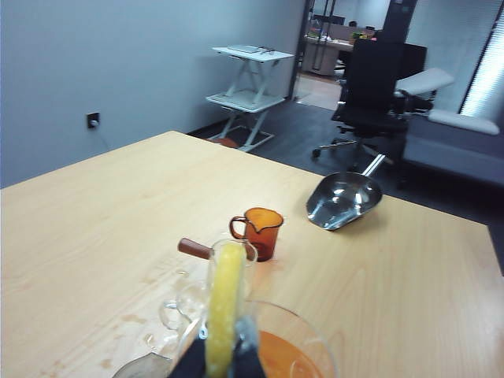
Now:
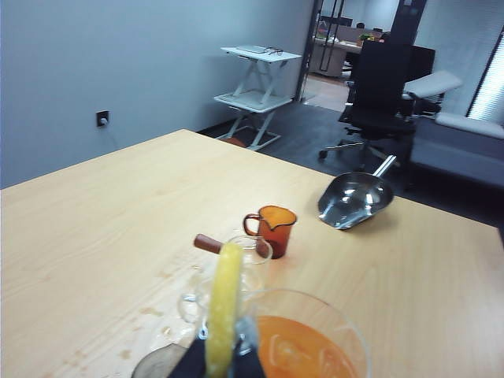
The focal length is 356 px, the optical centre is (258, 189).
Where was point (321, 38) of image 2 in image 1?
[313, 36]
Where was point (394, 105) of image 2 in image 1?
[386, 103]
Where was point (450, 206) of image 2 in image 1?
[444, 203]
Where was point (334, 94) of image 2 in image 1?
[327, 93]
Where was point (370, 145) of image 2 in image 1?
[363, 143]
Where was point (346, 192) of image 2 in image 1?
[335, 192]
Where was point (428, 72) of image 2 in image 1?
[420, 69]
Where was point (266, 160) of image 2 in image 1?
[255, 160]
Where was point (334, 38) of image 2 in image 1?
[326, 37]
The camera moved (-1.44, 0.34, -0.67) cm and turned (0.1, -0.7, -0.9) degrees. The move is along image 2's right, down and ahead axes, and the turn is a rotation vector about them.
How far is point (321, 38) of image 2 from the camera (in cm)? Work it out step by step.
In image 1: (313, 36)
Lens distortion: small
Corrected for the turn = (313, 36) rotated by (-0.1, 0.7, 0.9) degrees = (320, 37)
Parallax in x = 320 - 321 = -1 px, too small to triangulate
Depth ≈ 519.7 cm
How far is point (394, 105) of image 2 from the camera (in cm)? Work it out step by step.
In image 1: (386, 103)
Lens distortion: small
Corrected for the turn = (386, 103) rotated by (-0.1, 0.7, 0.9) degrees = (392, 105)
Parallax in x = 392 - 394 = -2 px, too small to triangulate
Depth ≈ 288.8 cm
